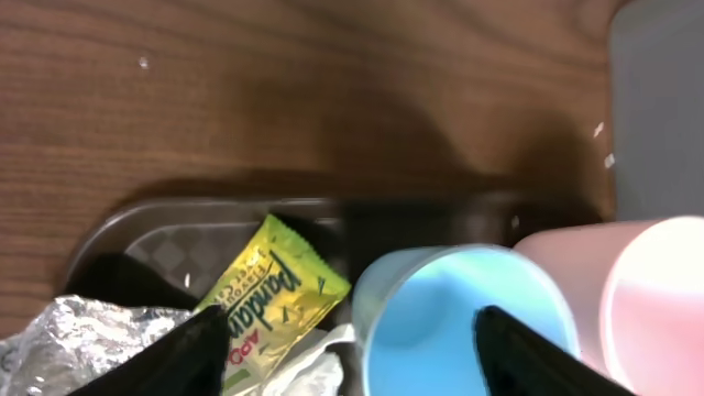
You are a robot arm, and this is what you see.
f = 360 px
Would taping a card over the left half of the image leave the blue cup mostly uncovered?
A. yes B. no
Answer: A.
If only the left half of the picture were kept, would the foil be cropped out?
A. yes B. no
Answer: B.
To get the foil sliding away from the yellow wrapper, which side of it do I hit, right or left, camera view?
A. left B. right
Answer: B.
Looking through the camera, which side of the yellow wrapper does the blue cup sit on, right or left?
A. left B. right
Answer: B.
